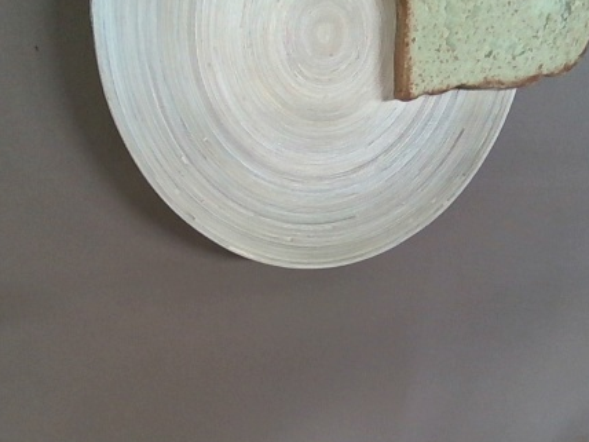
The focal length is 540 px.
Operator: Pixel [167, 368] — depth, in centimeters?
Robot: roughly 38.6 cm
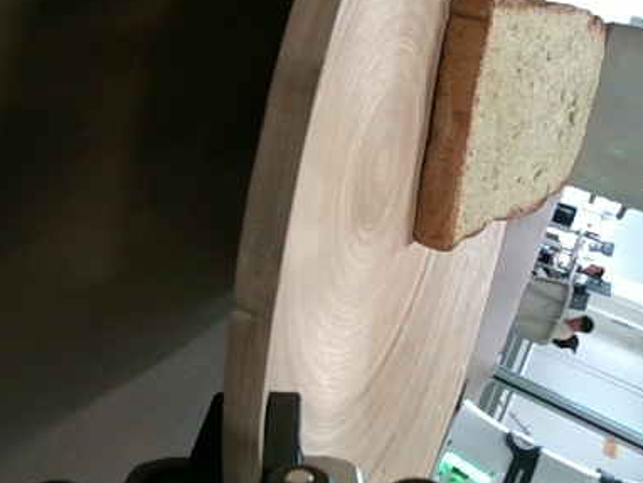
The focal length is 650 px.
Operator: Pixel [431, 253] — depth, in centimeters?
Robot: roughly 29.3 cm
